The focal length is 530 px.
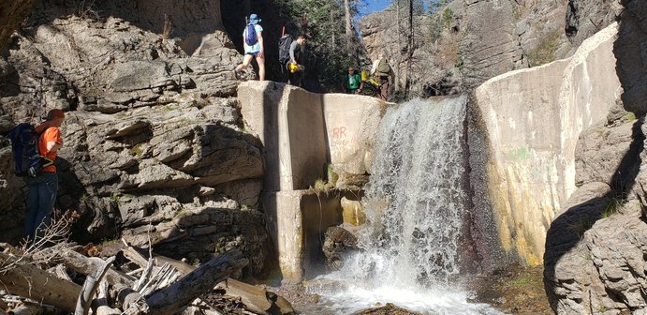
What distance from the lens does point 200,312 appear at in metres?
5.37

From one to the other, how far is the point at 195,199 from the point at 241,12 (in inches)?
353

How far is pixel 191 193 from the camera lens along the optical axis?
8238 millimetres

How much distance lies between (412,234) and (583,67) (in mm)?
3568

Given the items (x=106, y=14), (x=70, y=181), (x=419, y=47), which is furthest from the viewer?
(x=419, y=47)

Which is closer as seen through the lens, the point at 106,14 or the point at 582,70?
the point at 582,70

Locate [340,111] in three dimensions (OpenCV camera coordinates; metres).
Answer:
(0.33, -0.90, 10.40)

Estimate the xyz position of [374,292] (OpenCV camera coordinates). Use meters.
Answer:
(0.76, 2.01, 7.96)

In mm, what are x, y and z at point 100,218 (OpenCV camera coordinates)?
(-3017, 830, 7182)

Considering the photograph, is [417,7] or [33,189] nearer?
[33,189]

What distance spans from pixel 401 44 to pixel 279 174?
13.4m

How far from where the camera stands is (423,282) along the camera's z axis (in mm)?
8087

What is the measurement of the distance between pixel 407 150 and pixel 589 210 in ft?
16.7

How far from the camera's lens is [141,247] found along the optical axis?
278 inches

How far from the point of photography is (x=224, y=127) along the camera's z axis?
851 centimetres

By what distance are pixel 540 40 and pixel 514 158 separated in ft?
31.4

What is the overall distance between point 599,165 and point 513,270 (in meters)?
2.75

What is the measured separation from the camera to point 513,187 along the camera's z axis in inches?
333

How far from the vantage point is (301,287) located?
8294 millimetres

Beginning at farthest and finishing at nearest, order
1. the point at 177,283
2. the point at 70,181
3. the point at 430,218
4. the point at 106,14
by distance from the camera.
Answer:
1. the point at 106,14
2. the point at 430,218
3. the point at 70,181
4. the point at 177,283

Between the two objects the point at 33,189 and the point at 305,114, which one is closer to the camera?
the point at 33,189

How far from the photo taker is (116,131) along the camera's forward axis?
7.87 metres

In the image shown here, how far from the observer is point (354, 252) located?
904cm
